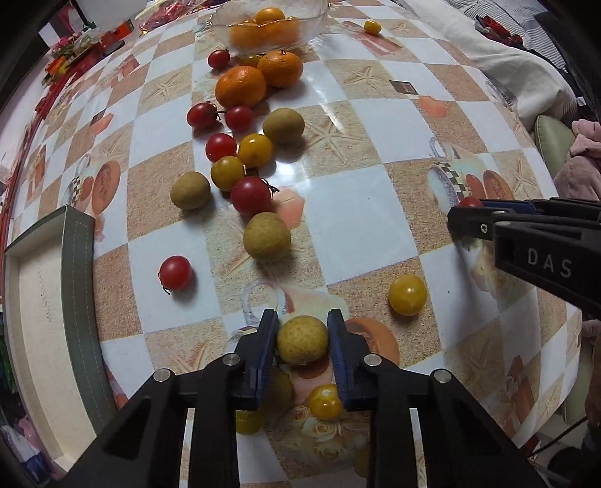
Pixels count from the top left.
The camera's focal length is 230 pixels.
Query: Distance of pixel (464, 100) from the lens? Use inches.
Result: 6.3 in
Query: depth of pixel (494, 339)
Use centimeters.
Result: 12.4 cm
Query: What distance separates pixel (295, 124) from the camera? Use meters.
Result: 0.128 m
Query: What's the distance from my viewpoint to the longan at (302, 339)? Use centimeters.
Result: 10.5 cm
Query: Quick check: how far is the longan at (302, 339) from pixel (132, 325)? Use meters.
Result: 0.121 m
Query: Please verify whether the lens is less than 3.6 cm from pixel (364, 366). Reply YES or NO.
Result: NO
